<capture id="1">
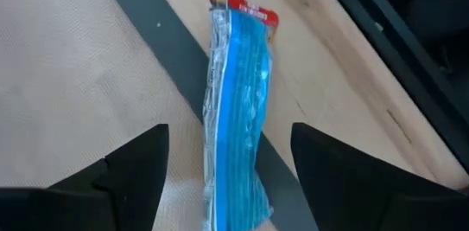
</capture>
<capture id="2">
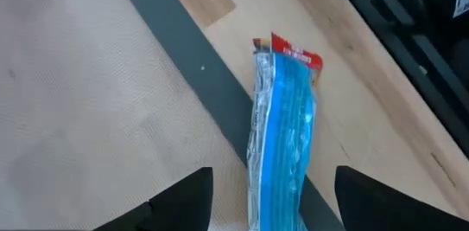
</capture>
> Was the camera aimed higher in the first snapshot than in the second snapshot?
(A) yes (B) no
(B)
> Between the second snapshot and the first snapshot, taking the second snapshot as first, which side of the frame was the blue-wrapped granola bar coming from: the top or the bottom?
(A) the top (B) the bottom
(B)
